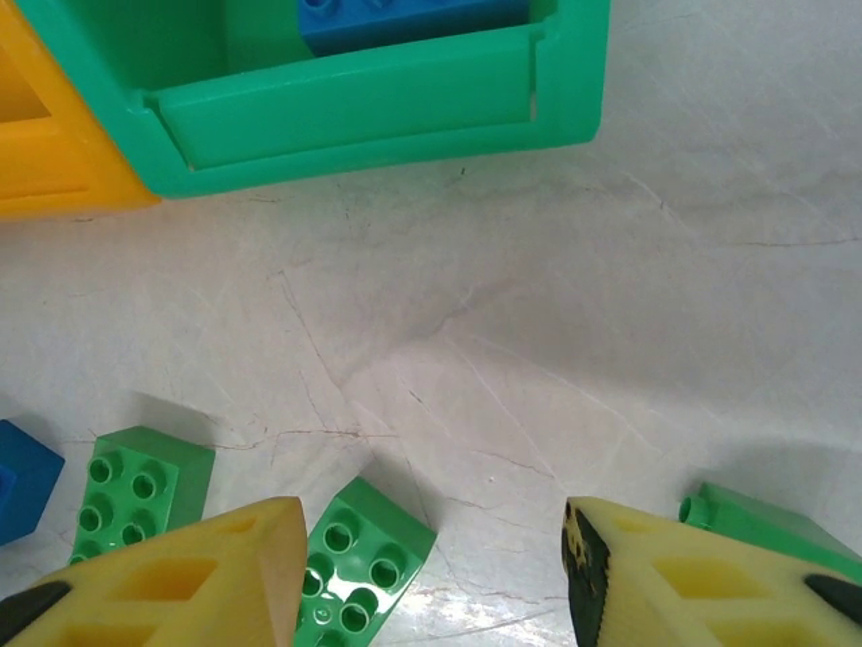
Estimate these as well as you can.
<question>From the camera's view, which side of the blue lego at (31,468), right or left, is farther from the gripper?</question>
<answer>Left.</answer>
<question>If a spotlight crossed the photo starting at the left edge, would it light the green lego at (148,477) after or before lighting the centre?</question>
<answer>Before.</answer>
